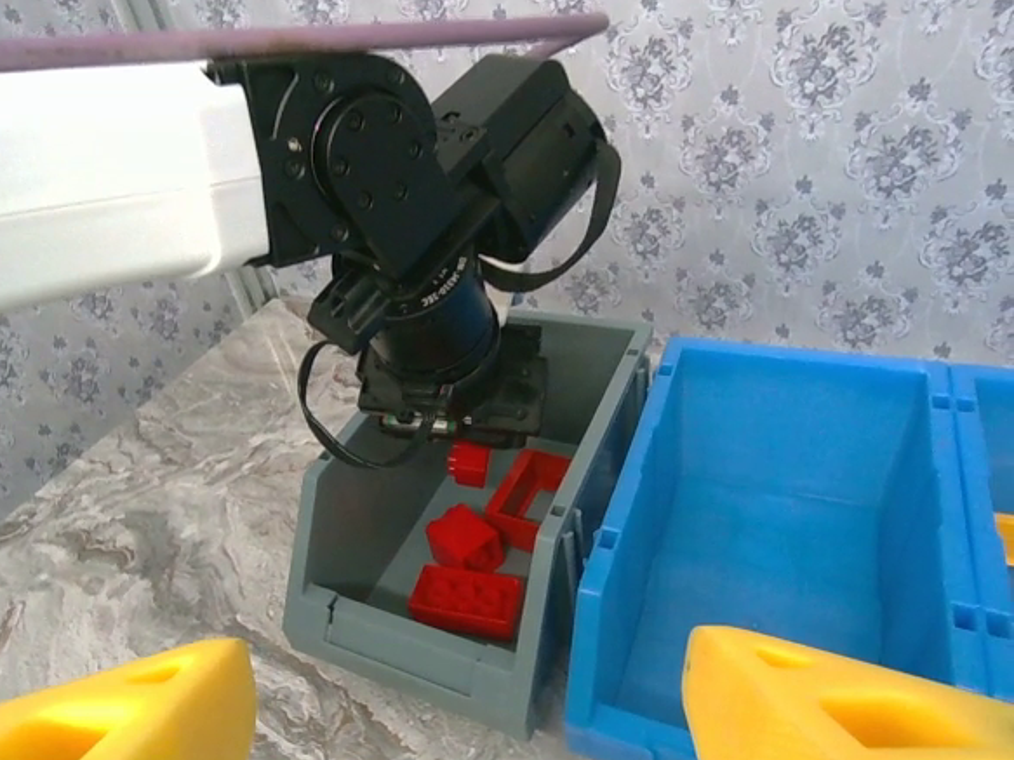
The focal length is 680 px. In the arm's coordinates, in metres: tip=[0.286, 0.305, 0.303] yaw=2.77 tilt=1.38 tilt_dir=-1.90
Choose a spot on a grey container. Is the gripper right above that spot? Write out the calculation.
Grey container: at (362, 550)
Spot straight below the gripper: below the image
Gap right in the image ~ -0.107 m
Gap up in the image ~ 0.239 m
Image right, in the arm's axes = (cos(yaw), sin(yaw)) = (cos(2.77), sin(2.77)) = (-0.932, 0.363)
Image up, in the arm's axes = (-sin(yaw), cos(yaw)) = (-0.363, -0.932)
Move = gap right * image right + gap up * image up = -0.107 * (-0.932, 0.363) + 0.239 * (-0.363, -0.932) = (0.013, -0.262) m
Target = tip + move = (0.286, 0.305) + (0.013, -0.262) = (0.299, 0.043) m
Length of the move = sqrt(0.013**2 + (-0.262)**2) = 0.262 m
Lined up (within 0.02 m)? 0.262 >= 0.02, so no
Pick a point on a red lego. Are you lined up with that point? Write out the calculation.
Red lego: at (463, 541)
Spot straight below the gripper: below the image
Gap right in the image ~ -0.044 m
Gap up in the image ~ 0.243 m
Image right, in the arm's axes = (cos(yaw), sin(yaw)) = (cos(2.77), sin(2.77)) = (-0.932, 0.363)
Image up, in the arm's axes = (-sin(yaw), cos(yaw)) = (-0.363, -0.932)
Move = gap right * image right + gap up * image up = -0.044 * (-0.932, 0.363) + 0.243 * (-0.363, -0.932) = (-0.047, -0.242) m
Target = tip + move = (0.286, 0.305) + (-0.047, -0.242) = (0.239, 0.063) m
Length of the move = sqrt((-0.047)**2 + (-0.242)**2) = 0.247 m
Lined up (within 0.02 m)? 0.247 >= 0.02, so no
